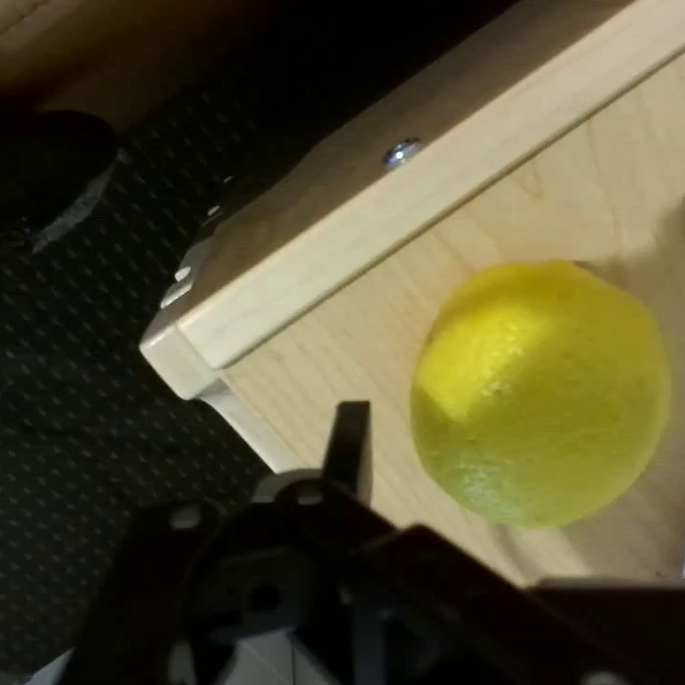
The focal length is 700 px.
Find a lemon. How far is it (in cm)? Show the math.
Location: (542, 377)
Edges: (480, 514), (598, 279)
Size in pixels = √((598 - 480)² + (514 - 279)²) = 263 px
Actual size ≈ 6.8 cm
Distance from the camera = focal length · actual size / size in pixels = 700 · 6.8 / 263 = 18.1 cm
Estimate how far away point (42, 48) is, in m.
0.21
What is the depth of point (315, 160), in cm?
30.6
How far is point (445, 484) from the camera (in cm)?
18.4
